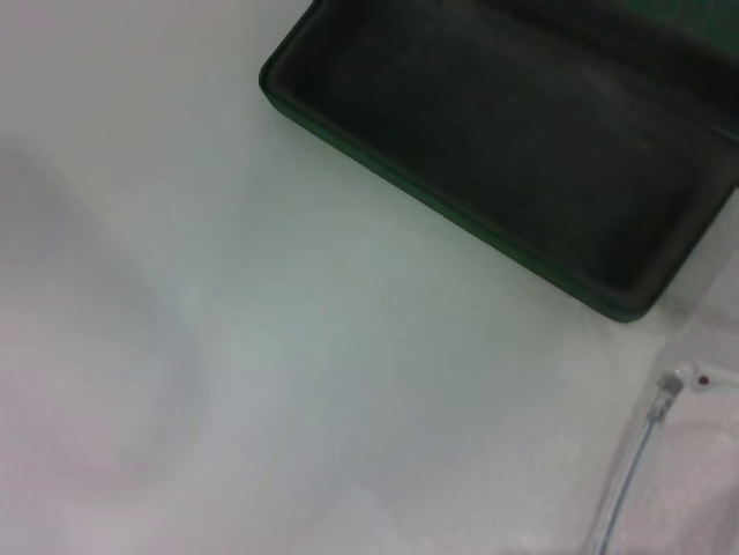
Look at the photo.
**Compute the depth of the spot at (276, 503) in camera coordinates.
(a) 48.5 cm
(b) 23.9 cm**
b

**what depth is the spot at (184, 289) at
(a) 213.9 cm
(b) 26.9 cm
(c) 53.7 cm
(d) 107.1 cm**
b

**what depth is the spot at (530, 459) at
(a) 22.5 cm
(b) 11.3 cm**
a

